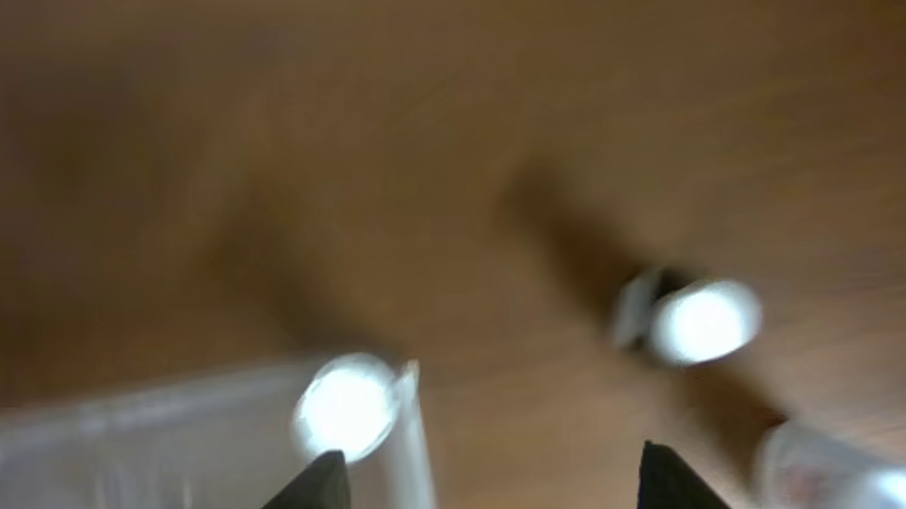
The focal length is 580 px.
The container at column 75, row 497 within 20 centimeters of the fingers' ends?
nope
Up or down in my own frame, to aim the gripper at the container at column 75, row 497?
down
